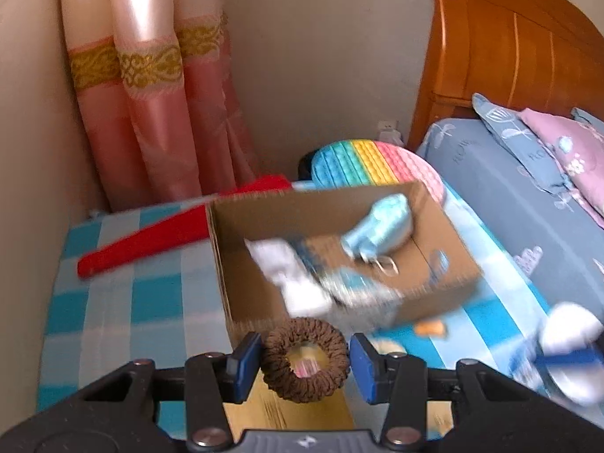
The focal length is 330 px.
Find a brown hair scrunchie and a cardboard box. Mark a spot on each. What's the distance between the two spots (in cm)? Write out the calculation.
Brown hair scrunchie: pixel (294, 389), depth: about 13.5 cm
Cardboard box: pixel (316, 215), depth: about 34.0 cm
Offset in the image plane: about 10.5 cm
Depth offset = 34.0 - 13.5 = 20.5 cm
Total distance = sqrt(offset in the image plane^2 + depth offset^2) = sqrt(10.5^2 + 20.5^2) = 23.0 cm
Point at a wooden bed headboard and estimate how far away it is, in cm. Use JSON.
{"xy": [510, 41], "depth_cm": 81.1}
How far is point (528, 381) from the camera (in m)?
0.230
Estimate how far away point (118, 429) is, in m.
0.057
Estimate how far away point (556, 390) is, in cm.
20.1
